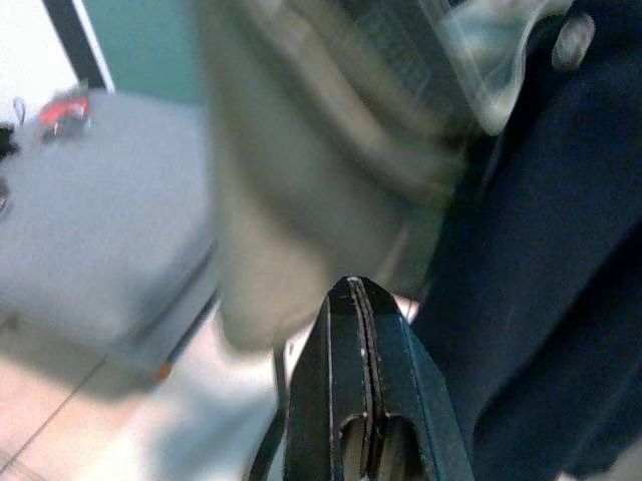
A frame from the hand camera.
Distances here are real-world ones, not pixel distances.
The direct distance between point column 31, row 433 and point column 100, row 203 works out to 47.0 centimeters.
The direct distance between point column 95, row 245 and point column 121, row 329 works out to 14.0 centimeters.
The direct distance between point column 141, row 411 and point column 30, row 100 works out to 72.1 centimeters.
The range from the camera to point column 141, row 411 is 78.3 centimeters.
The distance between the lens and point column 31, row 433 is 75.4 centimeters.
